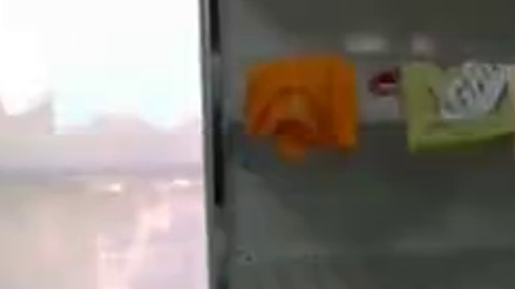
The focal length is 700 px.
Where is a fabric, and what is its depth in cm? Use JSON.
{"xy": [302, 87], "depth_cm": 111.3}
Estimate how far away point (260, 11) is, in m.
1.488
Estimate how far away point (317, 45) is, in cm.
152.4
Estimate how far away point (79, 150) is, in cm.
164.2
